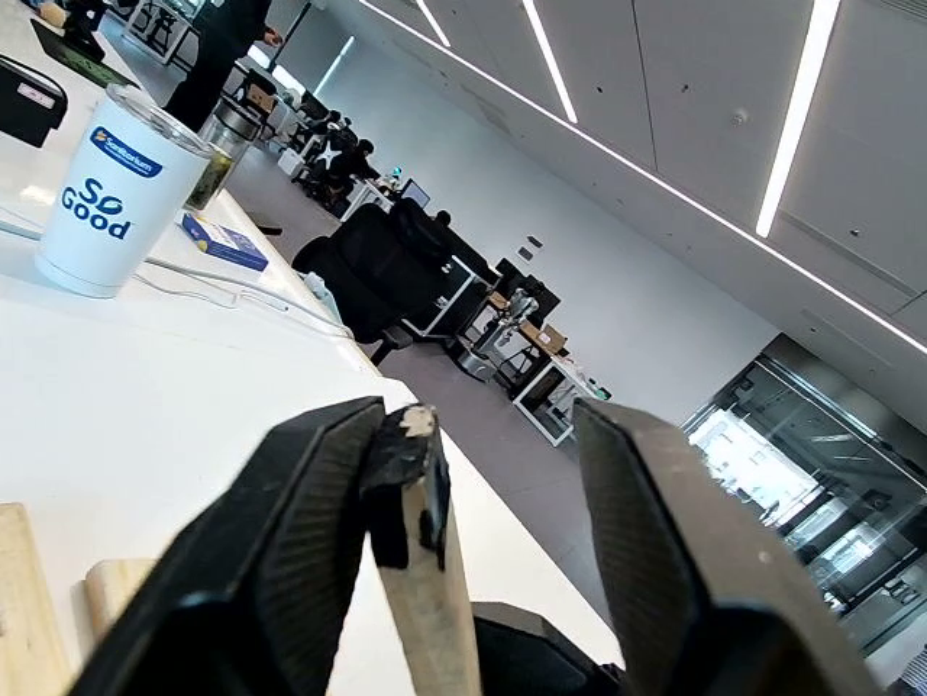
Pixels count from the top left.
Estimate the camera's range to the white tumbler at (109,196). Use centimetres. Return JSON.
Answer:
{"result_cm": 35.9}
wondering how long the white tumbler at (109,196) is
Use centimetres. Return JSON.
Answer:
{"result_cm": 17.8}
